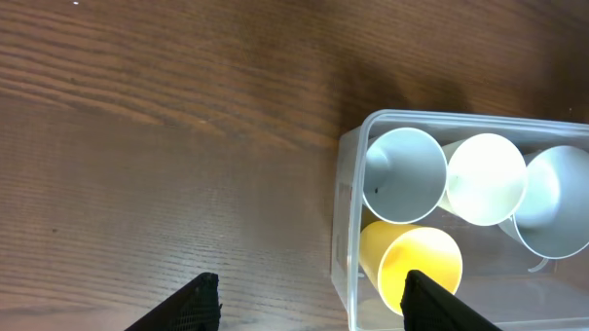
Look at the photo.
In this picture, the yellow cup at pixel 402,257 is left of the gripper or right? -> right
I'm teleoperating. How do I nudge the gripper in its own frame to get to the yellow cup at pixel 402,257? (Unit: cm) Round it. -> right 10; down 15; forward 18
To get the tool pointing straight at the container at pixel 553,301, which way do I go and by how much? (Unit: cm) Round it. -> right 28; down 21
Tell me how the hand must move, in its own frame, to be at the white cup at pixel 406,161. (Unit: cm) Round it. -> right 10; down 5; forward 21
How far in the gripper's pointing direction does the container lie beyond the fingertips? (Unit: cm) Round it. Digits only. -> 19
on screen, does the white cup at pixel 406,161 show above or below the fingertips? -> above
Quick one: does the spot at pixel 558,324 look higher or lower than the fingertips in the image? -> lower
